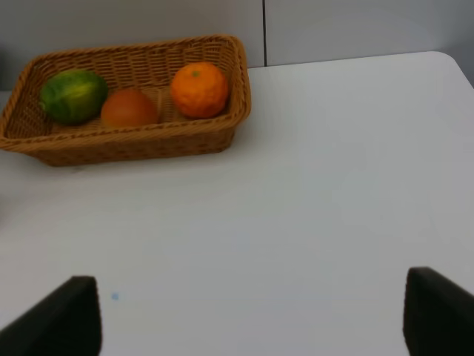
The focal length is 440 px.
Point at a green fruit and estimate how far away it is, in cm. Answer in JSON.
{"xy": [72, 96], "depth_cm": 56.9}
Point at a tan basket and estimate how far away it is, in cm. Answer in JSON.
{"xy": [147, 67], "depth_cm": 65.8}
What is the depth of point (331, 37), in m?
0.678
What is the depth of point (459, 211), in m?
0.477
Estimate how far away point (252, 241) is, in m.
0.470
